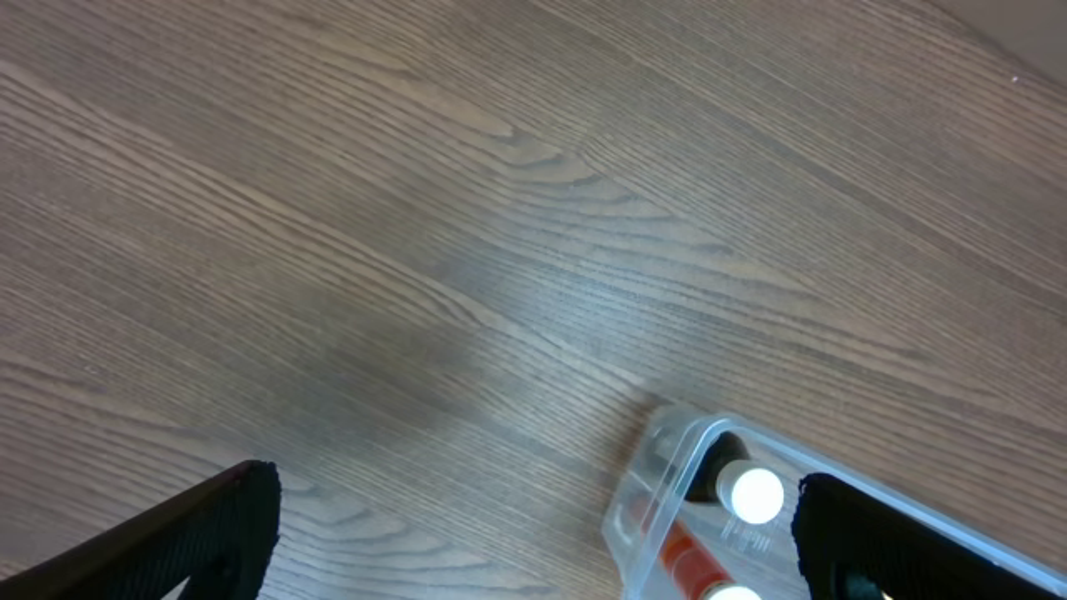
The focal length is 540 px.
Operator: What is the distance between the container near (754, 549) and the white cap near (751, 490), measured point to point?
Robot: 16.1cm
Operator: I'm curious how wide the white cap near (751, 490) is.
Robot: 3.5cm
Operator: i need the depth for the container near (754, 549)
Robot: 41.0cm
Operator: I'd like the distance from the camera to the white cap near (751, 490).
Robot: 28.6cm
